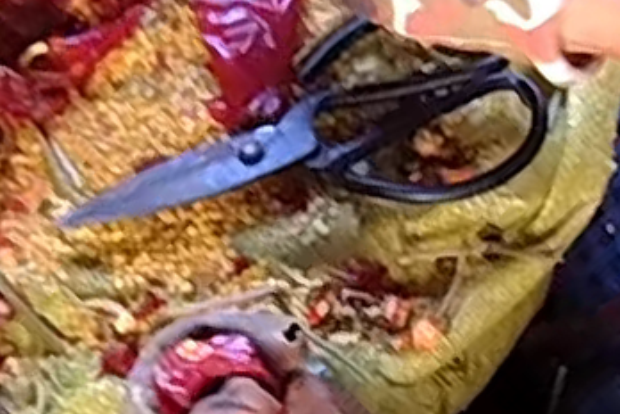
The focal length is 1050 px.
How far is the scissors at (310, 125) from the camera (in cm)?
43.3
